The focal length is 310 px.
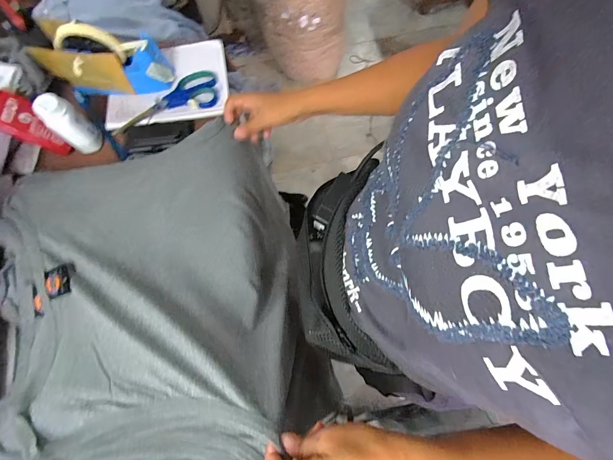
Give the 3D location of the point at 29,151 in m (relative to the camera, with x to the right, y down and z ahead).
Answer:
(-0.439, -0.124, 0.499)

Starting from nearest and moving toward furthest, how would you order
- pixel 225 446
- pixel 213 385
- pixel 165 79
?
pixel 213 385 < pixel 225 446 < pixel 165 79

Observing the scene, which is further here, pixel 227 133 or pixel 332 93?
pixel 227 133

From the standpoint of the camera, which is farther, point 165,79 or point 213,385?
point 165,79

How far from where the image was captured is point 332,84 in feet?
1.486

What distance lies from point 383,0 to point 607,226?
192.8 centimetres

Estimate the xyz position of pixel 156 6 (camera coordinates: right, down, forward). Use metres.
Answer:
(-0.364, -0.544, 0.767)

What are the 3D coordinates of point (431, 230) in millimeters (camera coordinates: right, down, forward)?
(77, 0, 194)

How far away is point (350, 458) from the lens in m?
0.268

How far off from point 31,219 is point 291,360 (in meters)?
0.404

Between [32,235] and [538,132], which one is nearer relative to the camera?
[538,132]

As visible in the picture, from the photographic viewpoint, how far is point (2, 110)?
451 mm

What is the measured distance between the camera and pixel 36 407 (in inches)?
14.31

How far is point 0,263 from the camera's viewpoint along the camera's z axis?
421 mm

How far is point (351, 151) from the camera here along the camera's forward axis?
1474 mm

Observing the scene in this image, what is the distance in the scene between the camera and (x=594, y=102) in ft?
0.419

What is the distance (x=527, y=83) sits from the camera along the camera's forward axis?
0.153m

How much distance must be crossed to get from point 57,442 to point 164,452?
0.116 meters

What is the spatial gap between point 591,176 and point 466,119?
0.237 feet

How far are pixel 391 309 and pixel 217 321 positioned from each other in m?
0.233

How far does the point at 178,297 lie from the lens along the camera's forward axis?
41.5 centimetres

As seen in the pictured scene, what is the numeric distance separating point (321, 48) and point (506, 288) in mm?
1475

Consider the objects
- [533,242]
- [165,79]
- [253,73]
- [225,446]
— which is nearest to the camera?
[533,242]
